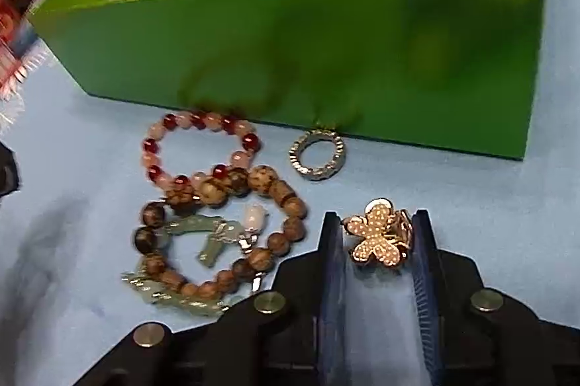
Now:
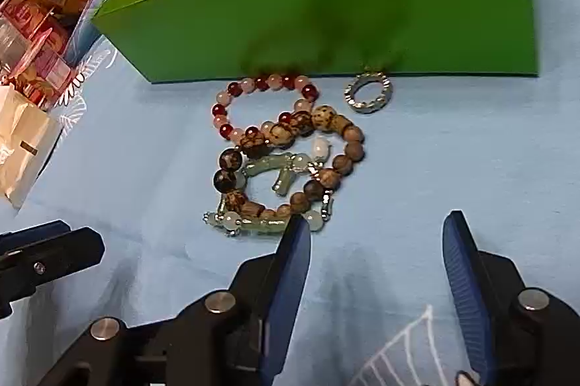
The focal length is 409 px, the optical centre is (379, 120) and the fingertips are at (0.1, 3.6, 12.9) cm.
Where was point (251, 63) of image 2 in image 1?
[190, 93]
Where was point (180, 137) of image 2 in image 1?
[107, 168]
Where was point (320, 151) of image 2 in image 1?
[255, 222]
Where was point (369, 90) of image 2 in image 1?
[319, 151]
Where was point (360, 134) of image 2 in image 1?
[303, 208]
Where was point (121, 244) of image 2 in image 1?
[41, 282]
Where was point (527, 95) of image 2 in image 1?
[507, 184]
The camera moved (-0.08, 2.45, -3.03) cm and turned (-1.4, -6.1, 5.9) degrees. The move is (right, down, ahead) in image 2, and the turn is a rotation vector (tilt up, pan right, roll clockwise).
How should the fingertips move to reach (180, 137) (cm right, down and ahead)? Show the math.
Same point in image 1: (107, 168)
Lens distortion: too large to triangulate
Depth by eye ≈ 22.5 cm
Right of the camera ≈ -12.0 cm
Down from the camera ≈ 1.0 cm
Offset = (right, down, depth) − fingertips = (-12.0, 1.0, 22.5) − (0.1, 3.6, 12.9) = (-12.1, -2.6, 9.6) cm
Between the fingers? no
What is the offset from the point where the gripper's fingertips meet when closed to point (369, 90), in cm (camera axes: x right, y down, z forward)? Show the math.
Same point in image 1: (319, 151)
Lens distortion: small
With the camera's turn undone = (319, 151) rotated by (1.4, 6.1, -5.9) degrees = (366, 144)
Parallax in y = 144 − 90 = 54 px
Pixels from centre = 144 − 120 = 24 px
Depth = (focal length × move down − pixels from centre × move ahead) / parallax = (409 × 2.45 − 24 × (-3.03)) / 54 = (1002.05 − (-72.72)) / 54 = 1074.77 / 54 = 19.9 cm
Right of the camera = (x − centre x) × depth / focal length = (369 − 379) × 19.9 / 409 = -0.5 cm
Down from the camera = (y − centre y) × depth / focal length = (90 − 120) × 19.9 / 409 = -1.5 cm
Offset = (right, down, depth) − fingertips = (-0.5, -1.5, 19.9) − (0.1, 3.6, 12.9) = (-0.6, -5.1, 7.0) cm
Between the fingers? no
